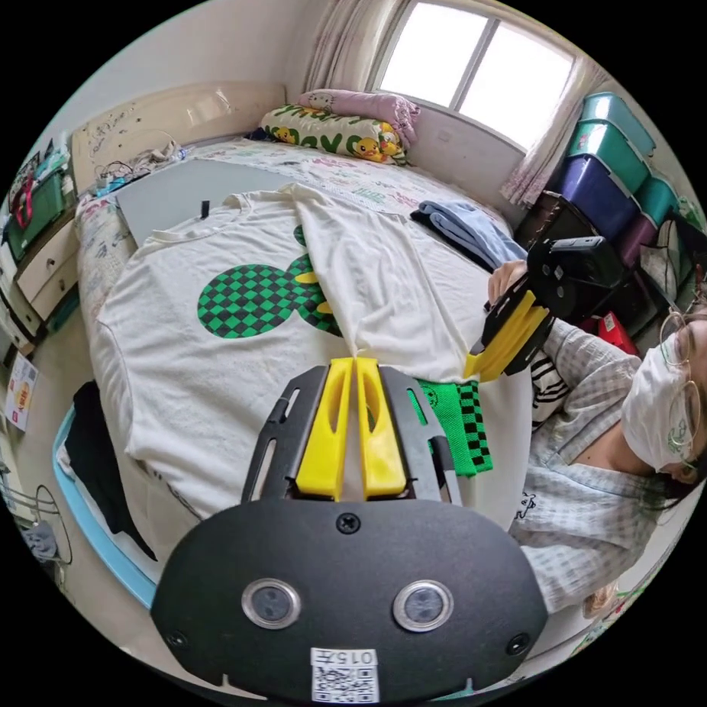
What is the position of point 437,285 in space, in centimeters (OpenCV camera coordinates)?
(20.2, -16.6, 48.1)

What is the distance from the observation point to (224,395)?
26.1cm

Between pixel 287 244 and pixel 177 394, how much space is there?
38.2 centimetres

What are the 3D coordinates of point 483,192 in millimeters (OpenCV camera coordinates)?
(1407, -1745, 1667)

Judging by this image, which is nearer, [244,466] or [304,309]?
[244,466]

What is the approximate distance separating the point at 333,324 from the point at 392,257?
0.868 ft

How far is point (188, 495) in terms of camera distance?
0.185 m

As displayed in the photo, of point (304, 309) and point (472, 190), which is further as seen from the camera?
point (472, 190)

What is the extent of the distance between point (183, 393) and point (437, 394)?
1.215 feet

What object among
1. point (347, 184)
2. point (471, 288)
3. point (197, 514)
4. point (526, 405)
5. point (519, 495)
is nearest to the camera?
point (197, 514)

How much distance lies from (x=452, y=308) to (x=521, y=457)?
0.347 meters

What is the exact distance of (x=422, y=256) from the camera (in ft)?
1.772

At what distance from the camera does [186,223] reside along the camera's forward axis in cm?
42.2

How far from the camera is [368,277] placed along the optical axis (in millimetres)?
415

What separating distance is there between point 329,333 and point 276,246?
0.269m

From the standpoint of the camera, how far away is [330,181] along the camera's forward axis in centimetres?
81.0

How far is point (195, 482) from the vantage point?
0.198 metres

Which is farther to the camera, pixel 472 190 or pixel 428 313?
pixel 472 190

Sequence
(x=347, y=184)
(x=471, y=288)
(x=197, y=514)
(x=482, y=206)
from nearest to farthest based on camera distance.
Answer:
(x=197, y=514)
(x=471, y=288)
(x=347, y=184)
(x=482, y=206)

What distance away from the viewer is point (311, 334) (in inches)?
13.15

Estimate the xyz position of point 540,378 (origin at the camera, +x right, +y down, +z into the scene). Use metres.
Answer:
(0.583, 0.077, 0.514)

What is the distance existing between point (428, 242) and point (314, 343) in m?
0.527

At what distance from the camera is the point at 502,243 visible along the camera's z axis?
2.316ft
